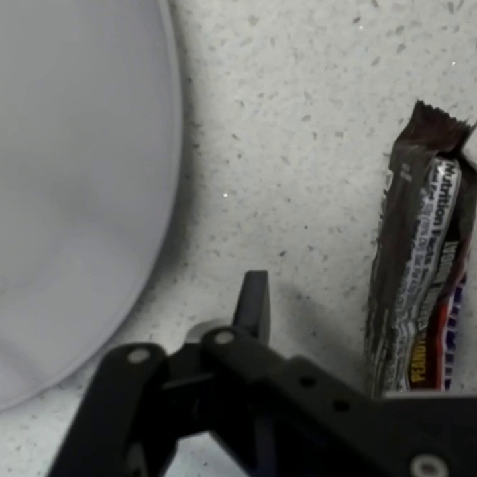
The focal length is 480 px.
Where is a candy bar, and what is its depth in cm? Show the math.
Position in the image: (420, 265)
Edges: (376, 245), (468, 259)
Span in pixels = √((468 - 376)² + (259 - 245)²) = 93 px
Physical span ≈ 3.0 cm
Depth = focal length · physical span / span in pixels = 480 · 3.0 / 93 = 15.5 cm
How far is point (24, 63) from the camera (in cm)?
15.8
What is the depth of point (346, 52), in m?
0.16
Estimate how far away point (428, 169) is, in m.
0.14
